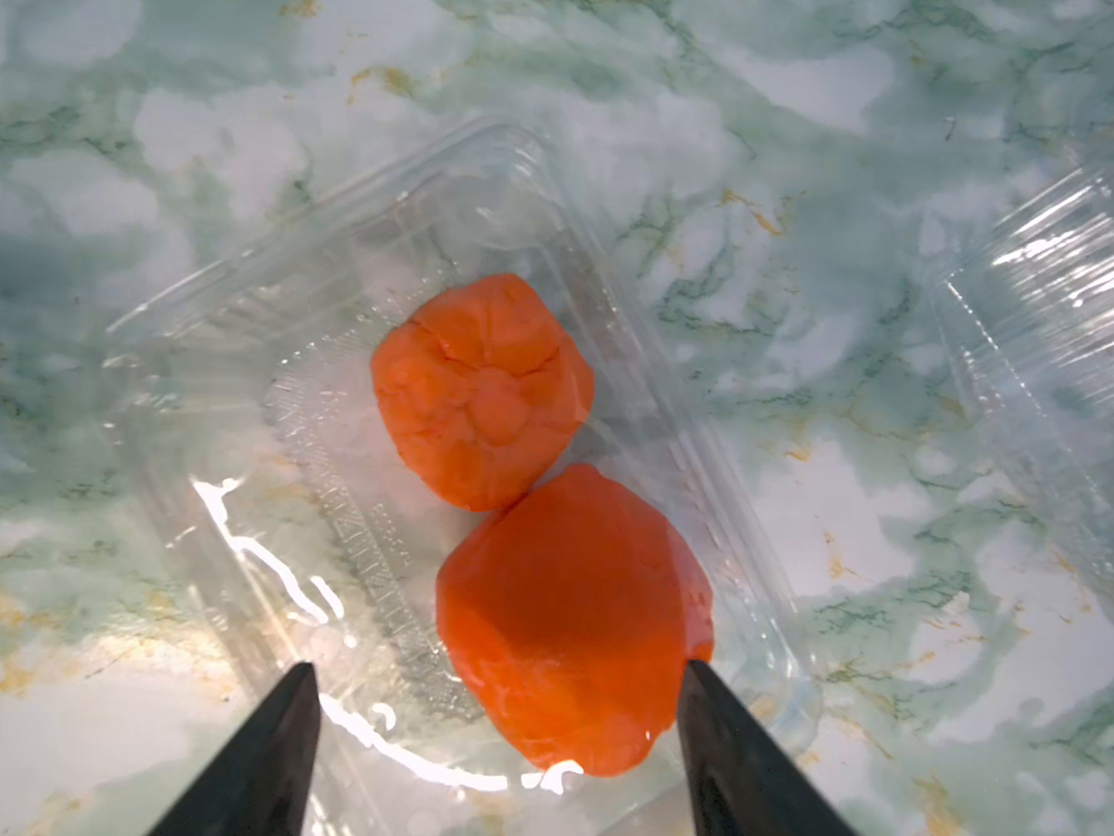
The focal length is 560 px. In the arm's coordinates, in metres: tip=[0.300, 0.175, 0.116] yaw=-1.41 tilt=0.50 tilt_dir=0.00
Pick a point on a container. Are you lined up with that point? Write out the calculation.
Container: pixel (306, 533)
Spot straight below the gripper: (470, 598)
Error right in the picture ≈ -0.055 m
Error up in the picture ≈ 0.001 m
Picture right, in the arm's axes = (cos(yaw), sin(yaw)) = (cos(-1.41), sin(-1.41)) = (0.160, -0.987)
Picture up, in the arm's axes = (-sin(yaw), cos(yaw)) = (0.987, 0.160)
Move = error right × picture right + error up × picture up = -0.055 × (0.160, -0.987) + 0.001 × (0.987, 0.160) = (-0.008, 0.054) m
Target = tip + move = (0.300, 0.175) + (-0.008, 0.054) = (0.292, 0.229) m
Distance to move = √((-0.008)² + 0.054²) = 0.055 m
Lined up (within 0.02 m)? 0.055 ≥ 0.02, so no
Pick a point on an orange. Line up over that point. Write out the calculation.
Orange: pixel (572, 588)
Spot straight below the gripper: (470, 598)
Error right in the picture ≈ 0.026 m
Error up in the picture ≈ 0.003 m
Picture right, in the arm's axes = (cos(yaw), sin(yaw)) = (cos(-1.41), sin(-1.41)) = (0.160, -0.987)
Picture up, in the arm's axes = (-sin(yaw), cos(yaw)) = (0.987, 0.160)
Move = error right × picture right + error up × picture up = 0.026 × (0.160, -0.987) + 0.003 × (0.987, 0.160) = (0.007, -0.025) m
Target = tip + move = (0.300, 0.175) + (0.007, -0.025) = (0.307, 0.150) m
Distance to move = √(0.007² + (-0.025)²) = 0.026 m
Already lined up (within 0.02 m)? 0.026 ≥ 0.02, so no
